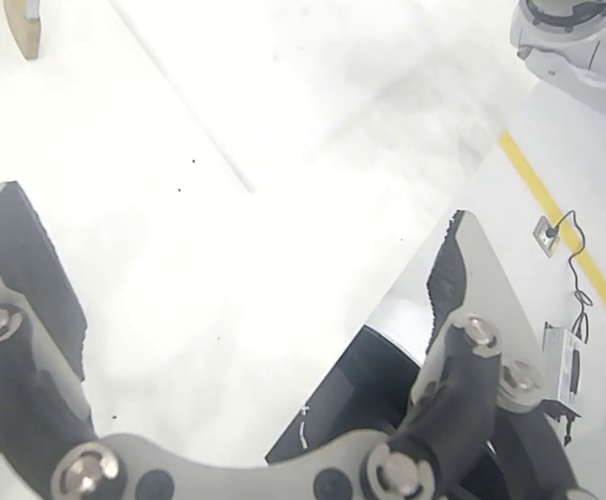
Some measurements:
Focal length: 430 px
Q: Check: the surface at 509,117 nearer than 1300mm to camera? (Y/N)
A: Y.
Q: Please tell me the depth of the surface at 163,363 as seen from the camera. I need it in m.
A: 0.255m from the camera.
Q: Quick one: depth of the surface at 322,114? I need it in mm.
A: Depth: 351mm.
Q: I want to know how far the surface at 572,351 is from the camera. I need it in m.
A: 1.519m, roughly.
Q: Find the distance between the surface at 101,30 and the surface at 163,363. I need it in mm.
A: It's about 218mm.
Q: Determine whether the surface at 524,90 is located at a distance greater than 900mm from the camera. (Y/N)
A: N.
